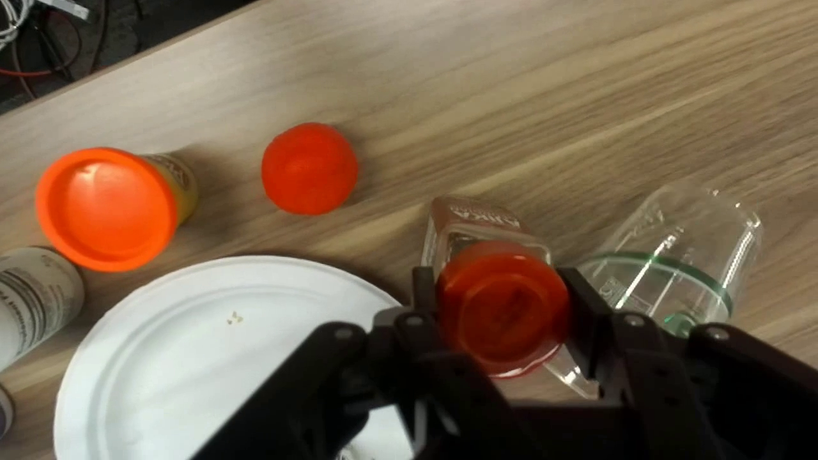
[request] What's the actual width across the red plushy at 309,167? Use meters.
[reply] ~0.045 meters.
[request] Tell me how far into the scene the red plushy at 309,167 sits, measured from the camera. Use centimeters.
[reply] ~19.9 centimeters.
